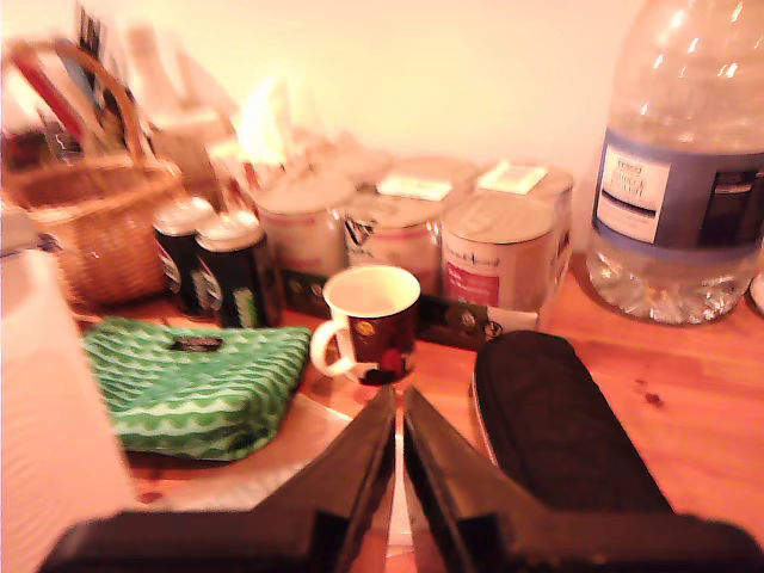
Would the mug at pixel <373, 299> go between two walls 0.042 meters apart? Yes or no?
no
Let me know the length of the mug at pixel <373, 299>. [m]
Best guess, 0.106 meters.
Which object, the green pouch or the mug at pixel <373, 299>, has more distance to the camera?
The mug sits farther back.
